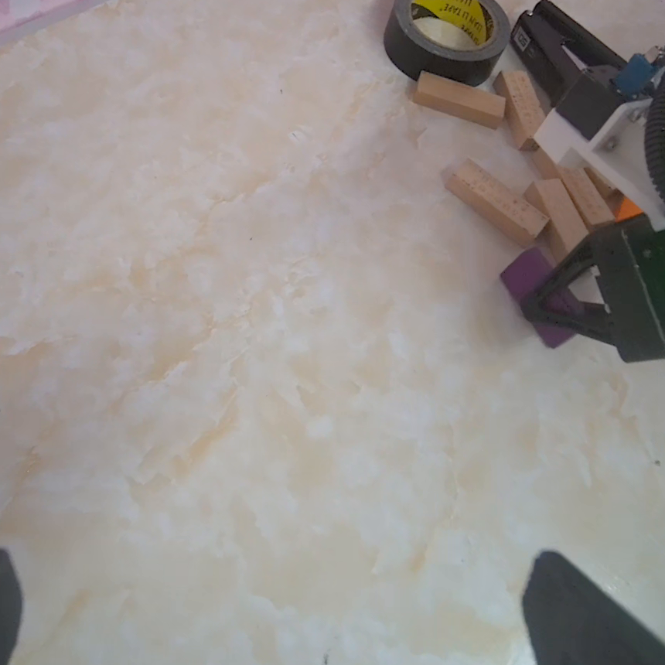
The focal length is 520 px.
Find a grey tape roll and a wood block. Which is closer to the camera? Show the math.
Grey tape roll: pixel (454, 9), depth ≈ 48.5 cm
Wood block: pixel (475, 186), depth ≈ 39.5 cm
Depths: 39.5 < 48.5
Answer: wood block
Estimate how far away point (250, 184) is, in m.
0.39
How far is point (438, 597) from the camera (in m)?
0.28
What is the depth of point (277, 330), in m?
0.34
